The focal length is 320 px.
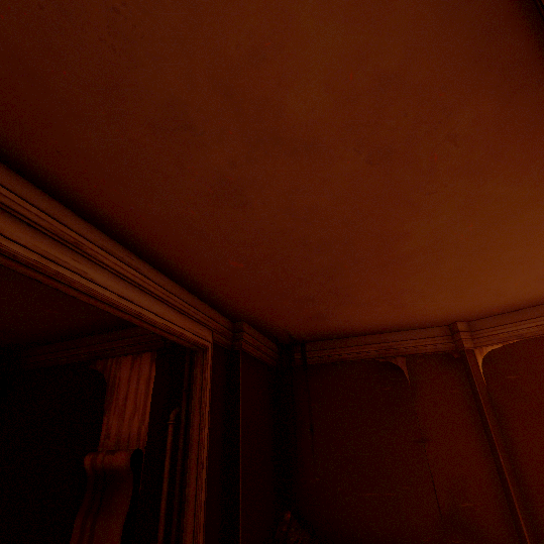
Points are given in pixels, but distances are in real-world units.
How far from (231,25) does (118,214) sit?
2.13 metres

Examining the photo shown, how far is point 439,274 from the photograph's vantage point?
483 cm

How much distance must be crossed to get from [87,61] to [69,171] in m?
1.07

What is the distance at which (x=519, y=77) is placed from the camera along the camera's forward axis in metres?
2.36

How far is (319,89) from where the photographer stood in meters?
2.34

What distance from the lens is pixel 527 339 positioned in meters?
6.02

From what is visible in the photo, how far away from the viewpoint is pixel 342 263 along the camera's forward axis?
4447 mm

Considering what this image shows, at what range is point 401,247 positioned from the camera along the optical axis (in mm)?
4169

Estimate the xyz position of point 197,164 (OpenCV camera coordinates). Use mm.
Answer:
(-661, -944, 2841)

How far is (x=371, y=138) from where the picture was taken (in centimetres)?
273

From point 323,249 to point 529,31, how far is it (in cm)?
251

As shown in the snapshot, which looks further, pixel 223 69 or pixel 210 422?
pixel 210 422

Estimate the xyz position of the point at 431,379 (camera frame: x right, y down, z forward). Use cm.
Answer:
(315, 215, 650)

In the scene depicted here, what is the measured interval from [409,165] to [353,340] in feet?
16.1

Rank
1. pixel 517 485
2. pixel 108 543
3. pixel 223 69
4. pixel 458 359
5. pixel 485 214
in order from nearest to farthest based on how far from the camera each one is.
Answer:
pixel 223 69
pixel 485 214
pixel 108 543
pixel 517 485
pixel 458 359

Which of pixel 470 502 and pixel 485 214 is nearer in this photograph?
pixel 485 214

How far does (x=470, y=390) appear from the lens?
6239 mm

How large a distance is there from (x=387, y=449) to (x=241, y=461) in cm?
288

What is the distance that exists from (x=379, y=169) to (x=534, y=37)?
1.21 metres

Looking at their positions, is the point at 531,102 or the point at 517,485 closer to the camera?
the point at 531,102

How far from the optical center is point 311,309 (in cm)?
578

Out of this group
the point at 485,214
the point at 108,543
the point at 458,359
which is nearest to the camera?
the point at 485,214

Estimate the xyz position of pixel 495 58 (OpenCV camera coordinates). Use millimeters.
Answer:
(1454, -1397, 2240)
